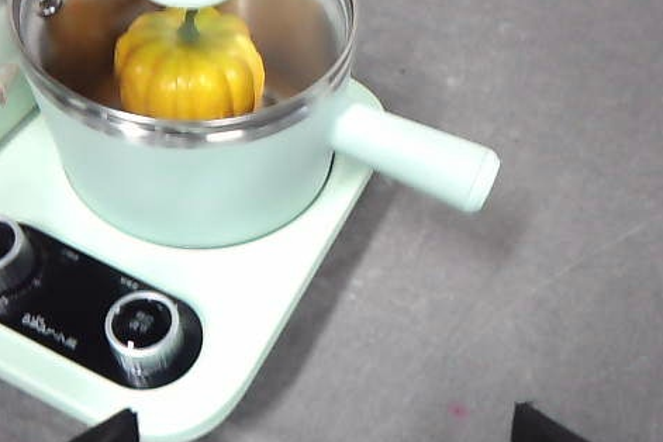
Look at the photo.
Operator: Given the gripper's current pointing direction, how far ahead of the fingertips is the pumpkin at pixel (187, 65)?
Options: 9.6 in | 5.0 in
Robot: 9.6 in
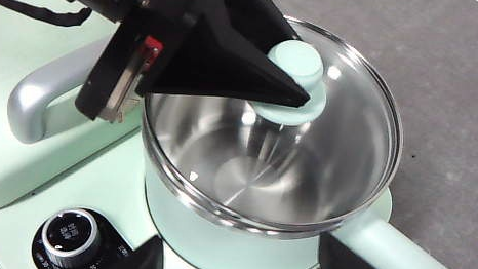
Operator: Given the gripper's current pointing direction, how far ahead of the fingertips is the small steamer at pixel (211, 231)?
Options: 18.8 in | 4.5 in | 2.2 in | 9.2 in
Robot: 4.5 in
